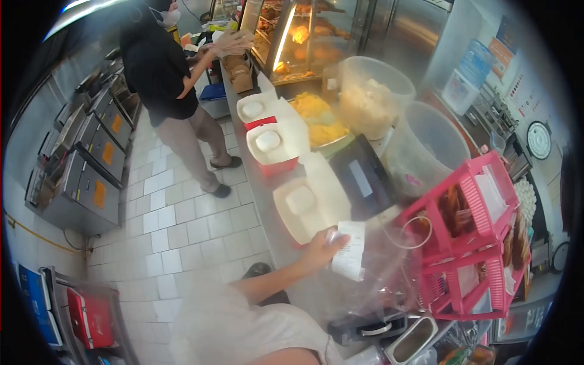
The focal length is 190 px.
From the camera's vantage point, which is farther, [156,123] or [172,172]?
[172,172]

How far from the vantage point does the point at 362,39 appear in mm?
584

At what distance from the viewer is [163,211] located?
1.322m

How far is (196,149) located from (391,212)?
99.2 centimetres

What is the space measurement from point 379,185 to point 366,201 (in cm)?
6.3

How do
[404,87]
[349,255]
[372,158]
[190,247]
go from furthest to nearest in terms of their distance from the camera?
[190,247], [404,87], [372,158], [349,255]

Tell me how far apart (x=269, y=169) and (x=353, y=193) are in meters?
0.289

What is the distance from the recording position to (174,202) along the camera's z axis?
1402 mm

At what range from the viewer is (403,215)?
19.53 inches

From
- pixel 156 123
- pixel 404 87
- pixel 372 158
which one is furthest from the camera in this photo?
pixel 156 123

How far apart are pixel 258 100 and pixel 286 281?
0.701 metres

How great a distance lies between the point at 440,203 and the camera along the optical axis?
408 millimetres

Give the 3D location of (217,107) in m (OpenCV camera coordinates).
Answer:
(-0.809, -0.909, 1.865)

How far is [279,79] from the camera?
26.80 inches

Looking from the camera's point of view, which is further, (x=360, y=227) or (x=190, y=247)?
(x=190, y=247)

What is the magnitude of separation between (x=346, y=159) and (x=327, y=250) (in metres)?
0.348

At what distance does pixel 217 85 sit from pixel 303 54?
1.603 meters

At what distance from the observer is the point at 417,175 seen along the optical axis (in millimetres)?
555

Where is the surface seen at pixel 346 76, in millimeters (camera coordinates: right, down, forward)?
(225, -435, 611)

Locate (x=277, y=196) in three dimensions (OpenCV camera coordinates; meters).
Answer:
(-0.034, 0.024, 0.574)

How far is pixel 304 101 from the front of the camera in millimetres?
674

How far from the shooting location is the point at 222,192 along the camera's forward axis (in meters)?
1.434
